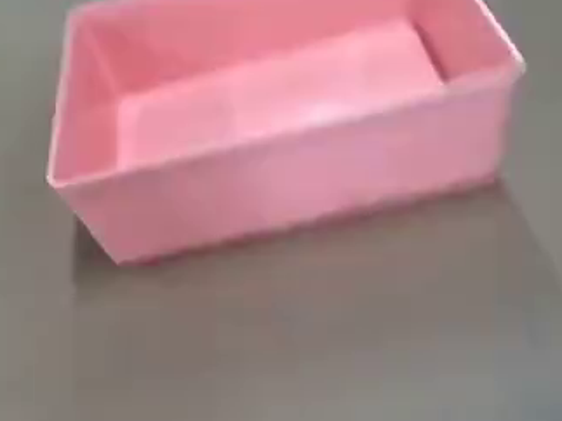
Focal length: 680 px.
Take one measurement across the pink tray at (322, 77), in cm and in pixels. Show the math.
True size: about 32.1 cm
Edges: (51, 145), (503, 32)
Size in pixels = sqrt((503 - 51)^2 + (145 - 32)^2) = 466 px
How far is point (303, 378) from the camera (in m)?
0.431
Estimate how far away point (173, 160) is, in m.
0.442
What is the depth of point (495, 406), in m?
0.388
